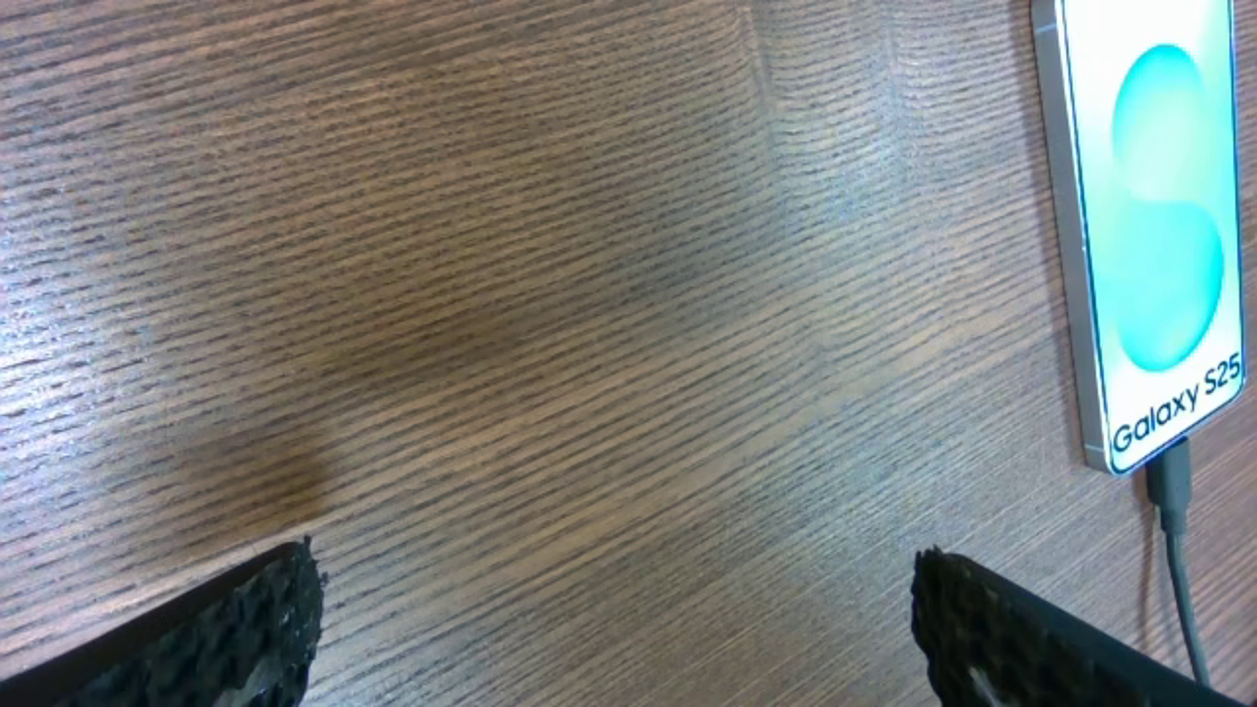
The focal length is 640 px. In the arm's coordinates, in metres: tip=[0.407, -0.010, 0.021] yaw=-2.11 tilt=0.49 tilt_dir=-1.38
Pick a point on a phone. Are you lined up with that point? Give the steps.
Phone: pixel (1136, 55)
Going straight down, the gripper lands at: (558, 501)
Gap right in the image ≈ 0.157 m
Gap up in the image ≈ 0.104 m
Image right, in the arm's axes = (cos(yaw), sin(yaw)) = (cos(-2.11), sin(-2.11)) = (-0.513, -0.858)
Image up, in the arm's axes = (-sin(yaw), cos(yaw)) = (0.858, -0.513)
Move = gap right · image right + gap up · image up = 0.157 · (-0.513, -0.858) + 0.104 · (0.858, -0.513) = (0.009, -0.188) m
Goal = tip + move = (0.407, -0.010) + (0.009, -0.188) = (0.416, -0.198) m
Length of the move = √(0.009² + (-0.188)²) = 0.188 m
Lined up (within 0.02 m)? 0.188 ≥ 0.02, so no
